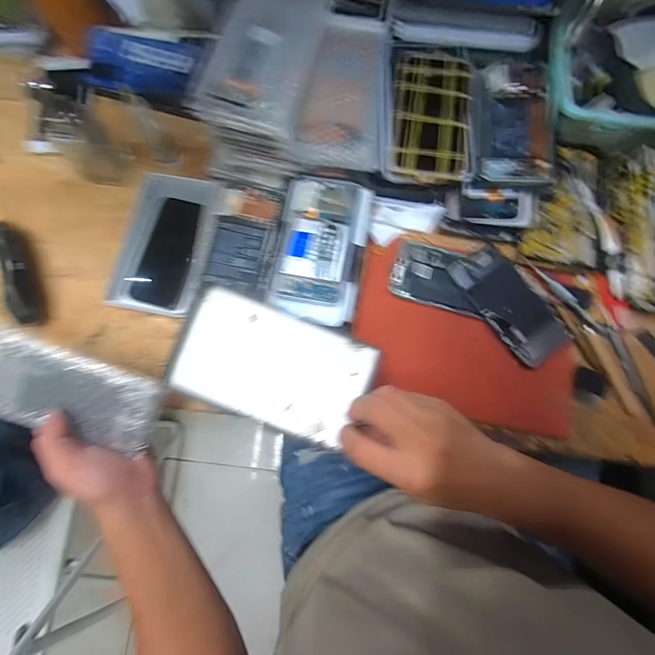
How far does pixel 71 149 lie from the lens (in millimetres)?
406

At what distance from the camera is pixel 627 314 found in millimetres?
403

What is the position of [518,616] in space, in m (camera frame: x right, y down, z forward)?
(0.144, 0.218, 0.261)

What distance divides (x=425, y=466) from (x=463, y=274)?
0.803 ft

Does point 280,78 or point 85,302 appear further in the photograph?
point 85,302

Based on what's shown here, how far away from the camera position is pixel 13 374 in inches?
12.34

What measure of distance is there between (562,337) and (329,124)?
347 millimetres

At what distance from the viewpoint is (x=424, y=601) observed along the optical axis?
0.281 metres

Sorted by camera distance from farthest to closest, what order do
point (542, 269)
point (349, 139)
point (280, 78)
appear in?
point (542, 269) > point (349, 139) > point (280, 78)

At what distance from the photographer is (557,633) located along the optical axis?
0.242 m

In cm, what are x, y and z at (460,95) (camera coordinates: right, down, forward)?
(15.1, -26.4, 39.9)

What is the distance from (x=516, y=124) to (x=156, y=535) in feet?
1.918

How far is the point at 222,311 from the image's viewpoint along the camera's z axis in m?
0.319

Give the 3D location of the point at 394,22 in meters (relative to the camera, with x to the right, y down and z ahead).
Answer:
(0.077, -0.354, 0.405)

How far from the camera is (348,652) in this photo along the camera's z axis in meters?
0.236

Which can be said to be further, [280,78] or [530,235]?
[530,235]

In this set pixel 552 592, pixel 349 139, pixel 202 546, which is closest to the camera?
pixel 552 592

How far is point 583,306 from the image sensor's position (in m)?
0.402

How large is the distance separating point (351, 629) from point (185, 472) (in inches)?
35.13

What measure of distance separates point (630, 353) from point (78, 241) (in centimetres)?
66.7

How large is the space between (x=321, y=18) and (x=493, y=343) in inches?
15.01

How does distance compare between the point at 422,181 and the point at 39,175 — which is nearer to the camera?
the point at 422,181

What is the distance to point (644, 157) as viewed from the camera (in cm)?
42.6
